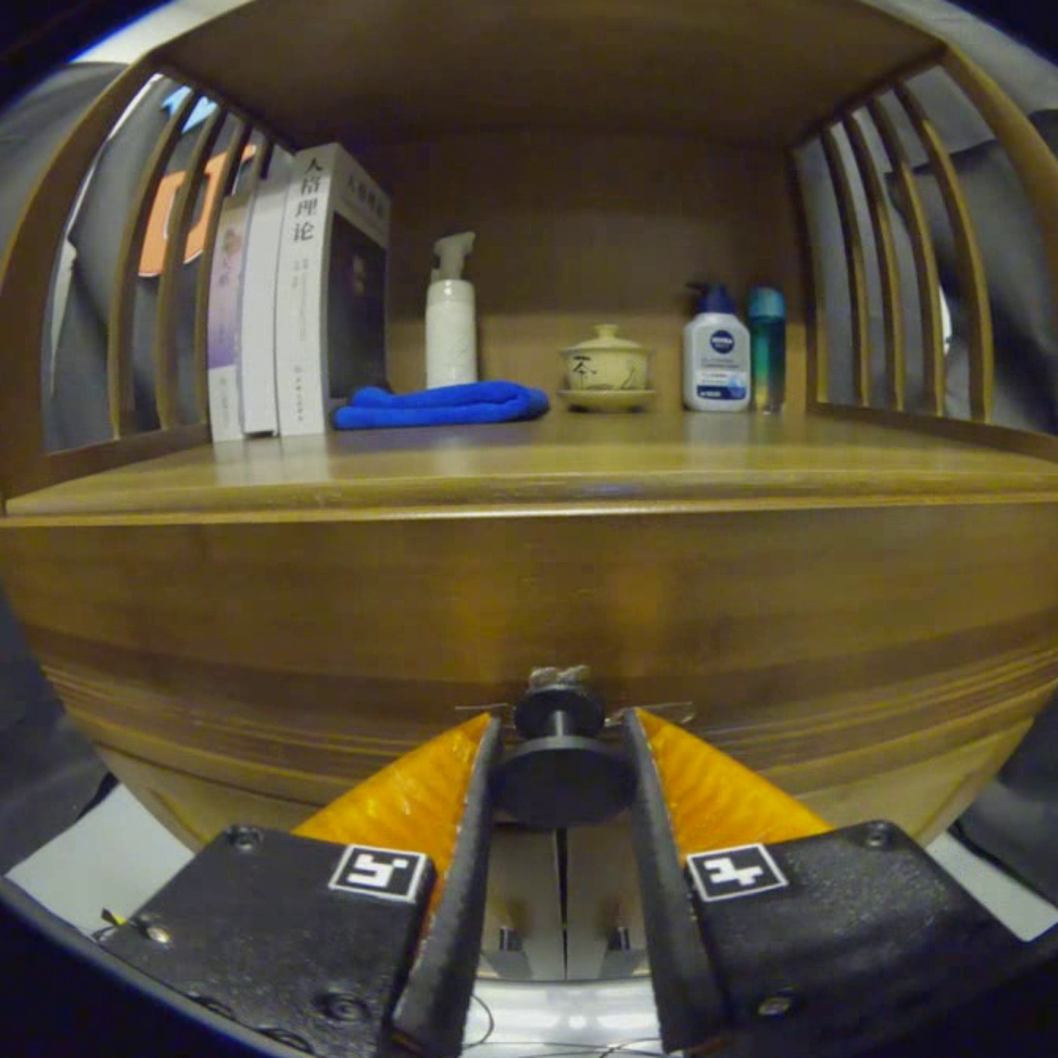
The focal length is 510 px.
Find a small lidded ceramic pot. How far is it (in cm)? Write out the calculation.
Position in the image: (605, 367)
Endpoints: (564, 367), (649, 367)
Span in the image = 649 − 564 = 85 px
Real span ≈ 7.1 cm
Depth = focal length × real span / span in the image = 510 × 7.1 / 85 = 42.6 cm
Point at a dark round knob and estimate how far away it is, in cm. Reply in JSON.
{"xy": [559, 758], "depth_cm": 10.7}
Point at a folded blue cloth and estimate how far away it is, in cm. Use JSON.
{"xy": [441, 405], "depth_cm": 33.9}
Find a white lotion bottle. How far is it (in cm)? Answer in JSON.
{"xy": [716, 351], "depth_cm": 43.3}
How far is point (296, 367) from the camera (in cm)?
30.2
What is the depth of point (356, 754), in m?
0.151
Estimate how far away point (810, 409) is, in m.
0.475
